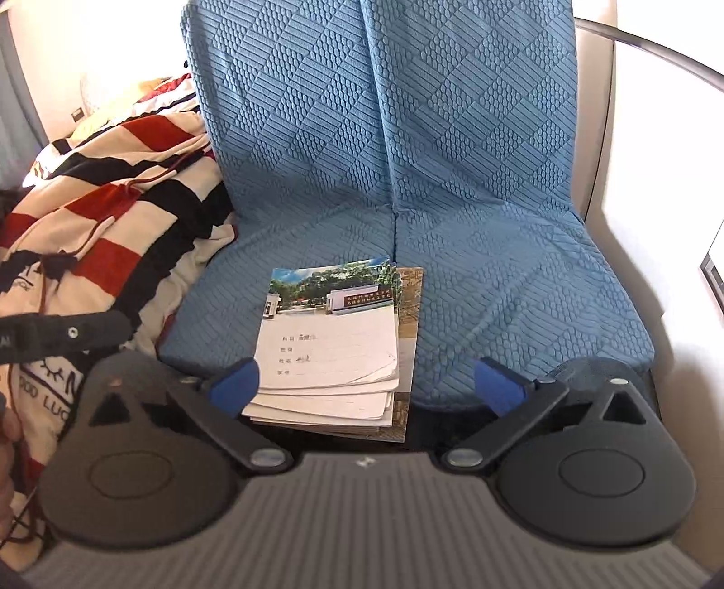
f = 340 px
Measured from the camera, the closer of the surface at x=338, y=195 and the surface at x=83, y=238 is the surface at x=83, y=238.
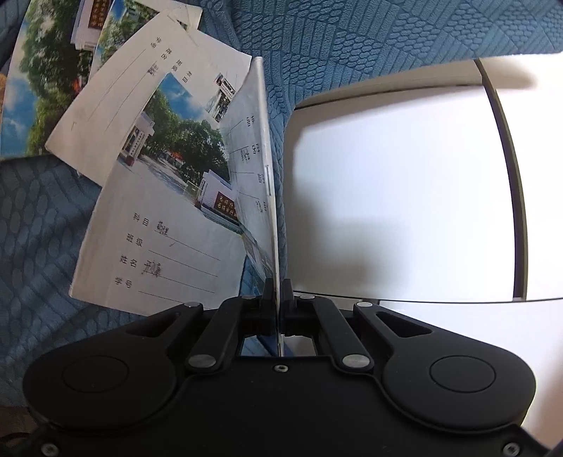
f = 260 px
Measured from the camera, the closer of the surface at x=263, y=37 and the surface at x=385, y=191 is the surface at x=263, y=37.
